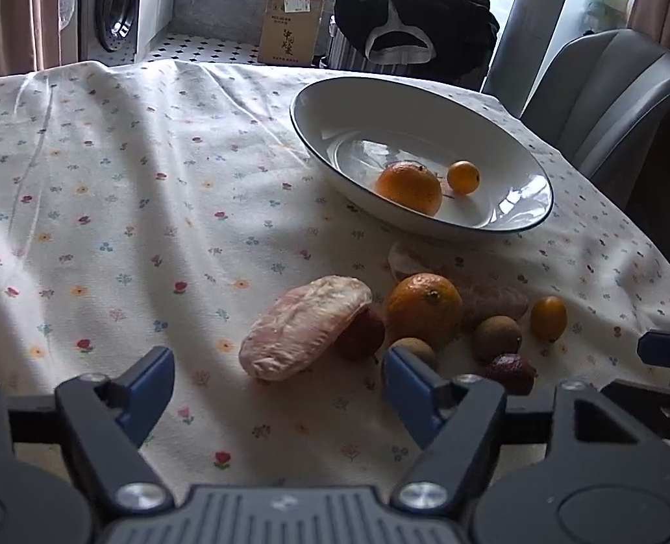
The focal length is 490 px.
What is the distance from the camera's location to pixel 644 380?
269mm

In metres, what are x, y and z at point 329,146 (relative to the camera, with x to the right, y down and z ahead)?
(-0.003, -0.092, 0.348)

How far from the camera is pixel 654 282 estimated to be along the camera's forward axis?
360 millimetres

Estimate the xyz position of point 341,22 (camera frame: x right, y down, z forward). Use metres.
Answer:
(0.028, -0.637, 1.120)

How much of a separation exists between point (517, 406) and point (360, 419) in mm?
120

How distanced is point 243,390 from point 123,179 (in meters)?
0.16

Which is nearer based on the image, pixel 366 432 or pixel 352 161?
pixel 366 432

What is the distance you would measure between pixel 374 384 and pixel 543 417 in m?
0.14

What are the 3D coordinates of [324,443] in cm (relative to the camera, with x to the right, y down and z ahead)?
(-0.3, 7.2, 19.3)

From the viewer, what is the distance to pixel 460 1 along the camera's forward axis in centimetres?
106.9

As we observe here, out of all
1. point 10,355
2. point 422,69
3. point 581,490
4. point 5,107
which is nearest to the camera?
point 581,490

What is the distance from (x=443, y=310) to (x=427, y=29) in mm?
1090

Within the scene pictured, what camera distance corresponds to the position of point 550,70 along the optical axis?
3.778ft

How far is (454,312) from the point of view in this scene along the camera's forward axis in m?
0.23

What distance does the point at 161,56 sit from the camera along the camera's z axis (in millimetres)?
2147

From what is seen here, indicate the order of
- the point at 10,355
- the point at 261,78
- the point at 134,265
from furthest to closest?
1. the point at 261,78
2. the point at 134,265
3. the point at 10,355

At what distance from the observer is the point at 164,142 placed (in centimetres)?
30.9

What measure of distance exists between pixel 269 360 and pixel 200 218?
0.393ft

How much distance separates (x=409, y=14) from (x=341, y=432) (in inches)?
45.64

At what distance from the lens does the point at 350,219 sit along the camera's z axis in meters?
0.30

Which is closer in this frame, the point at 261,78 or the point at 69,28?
the point at 261,78

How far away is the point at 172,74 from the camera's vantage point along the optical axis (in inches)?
16.08

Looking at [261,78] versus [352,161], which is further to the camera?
[261,78]
